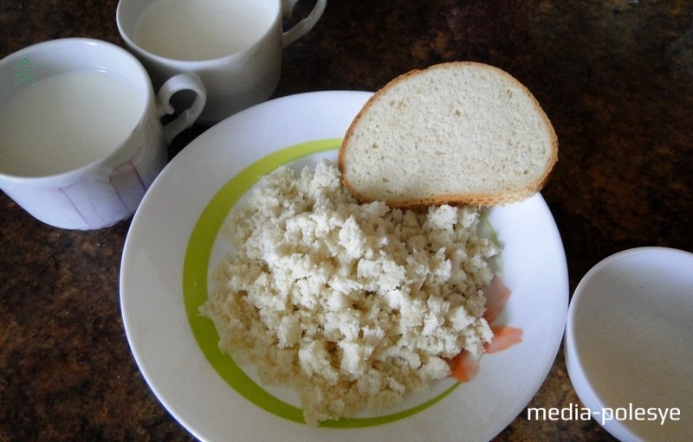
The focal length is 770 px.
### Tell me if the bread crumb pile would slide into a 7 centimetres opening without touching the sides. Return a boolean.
false

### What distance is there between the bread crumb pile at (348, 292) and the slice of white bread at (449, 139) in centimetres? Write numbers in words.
ten centimetres

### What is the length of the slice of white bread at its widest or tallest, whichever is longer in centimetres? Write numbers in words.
eleven centimetres

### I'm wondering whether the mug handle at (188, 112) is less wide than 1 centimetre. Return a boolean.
false

